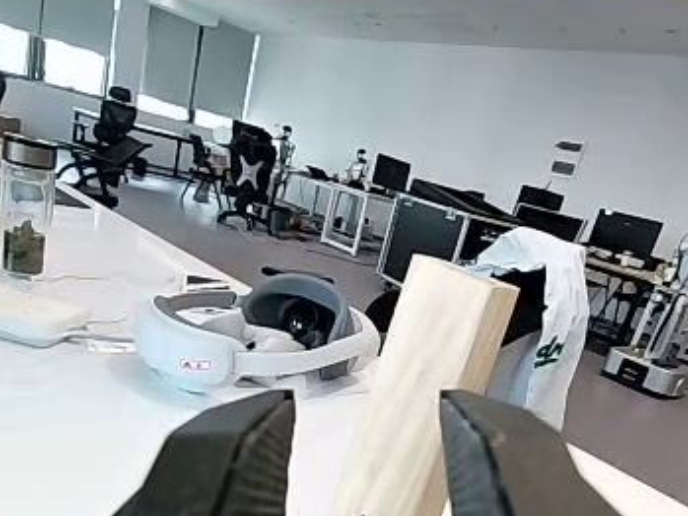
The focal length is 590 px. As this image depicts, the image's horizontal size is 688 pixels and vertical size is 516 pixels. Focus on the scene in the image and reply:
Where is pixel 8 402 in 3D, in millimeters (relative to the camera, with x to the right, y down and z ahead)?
(-287, 124, 506)

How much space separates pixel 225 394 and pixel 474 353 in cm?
48.7

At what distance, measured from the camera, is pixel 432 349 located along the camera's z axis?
0.609ft

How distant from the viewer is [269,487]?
79 millimetres

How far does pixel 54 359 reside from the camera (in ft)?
2.021

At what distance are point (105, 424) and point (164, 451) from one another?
48.1 centimetres

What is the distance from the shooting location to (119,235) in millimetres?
1318

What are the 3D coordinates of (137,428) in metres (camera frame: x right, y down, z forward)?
(-0.182, 0.149, 0.510)

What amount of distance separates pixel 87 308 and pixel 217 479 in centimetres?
72.2

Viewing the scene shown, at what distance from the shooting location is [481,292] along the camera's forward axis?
0.592 feet

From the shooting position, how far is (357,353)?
2.335 ft

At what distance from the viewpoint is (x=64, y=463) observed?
0.429 meters

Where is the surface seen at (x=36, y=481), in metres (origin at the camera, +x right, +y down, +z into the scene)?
(-0.214, 0.155, 0.401)

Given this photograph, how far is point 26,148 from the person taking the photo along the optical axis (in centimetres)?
84.5

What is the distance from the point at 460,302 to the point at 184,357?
17.89 inches

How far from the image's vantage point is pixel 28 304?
694 millimetres
